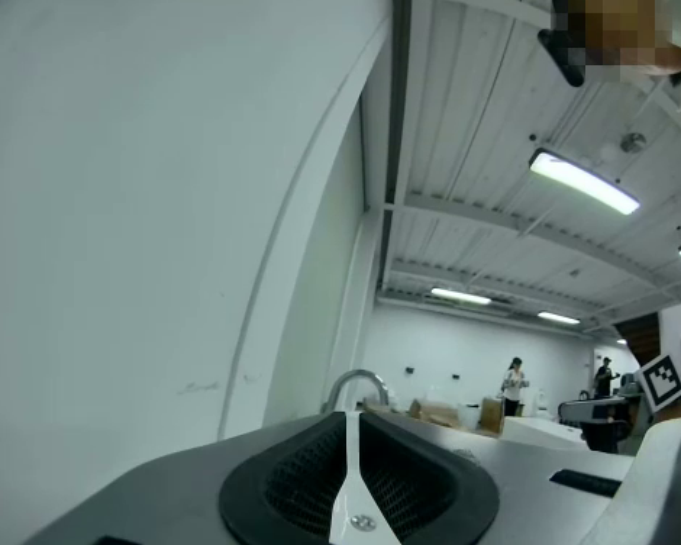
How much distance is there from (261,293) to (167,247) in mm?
117

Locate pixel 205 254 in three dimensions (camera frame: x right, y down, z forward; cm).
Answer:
(-9.4, -1.5, 14.1)

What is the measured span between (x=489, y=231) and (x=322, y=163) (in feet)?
9.791

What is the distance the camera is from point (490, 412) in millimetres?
3478

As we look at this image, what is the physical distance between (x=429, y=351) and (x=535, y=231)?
2997mm

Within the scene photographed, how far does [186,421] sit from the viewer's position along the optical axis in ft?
0.392

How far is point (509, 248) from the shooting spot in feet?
8.879

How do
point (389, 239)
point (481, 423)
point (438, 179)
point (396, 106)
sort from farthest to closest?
point (481, 423) > point (389, 239) > point (438, 179) > point (396, 106)

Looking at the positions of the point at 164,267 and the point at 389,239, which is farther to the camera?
the point at 389,239

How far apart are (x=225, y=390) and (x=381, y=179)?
6.860 feet

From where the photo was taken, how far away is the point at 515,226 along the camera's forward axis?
7.005 ft

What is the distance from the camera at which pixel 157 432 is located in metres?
0.093

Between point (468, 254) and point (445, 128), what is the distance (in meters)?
2.121

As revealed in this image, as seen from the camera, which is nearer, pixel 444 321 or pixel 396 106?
pixel 396 106

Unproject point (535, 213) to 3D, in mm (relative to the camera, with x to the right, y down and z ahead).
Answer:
(2231, -763, 2024)

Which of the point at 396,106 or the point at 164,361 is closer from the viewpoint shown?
the point at 164,361

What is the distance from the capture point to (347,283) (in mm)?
2050

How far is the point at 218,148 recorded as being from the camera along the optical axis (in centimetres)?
13.4

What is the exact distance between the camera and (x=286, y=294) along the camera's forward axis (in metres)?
0.281

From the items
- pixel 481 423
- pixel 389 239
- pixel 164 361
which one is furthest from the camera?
pixel 481 423

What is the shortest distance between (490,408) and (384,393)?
501.6 cm

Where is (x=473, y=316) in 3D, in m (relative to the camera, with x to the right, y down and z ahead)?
(2.798, 0.867, 4.094)

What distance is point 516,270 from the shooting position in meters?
3.115
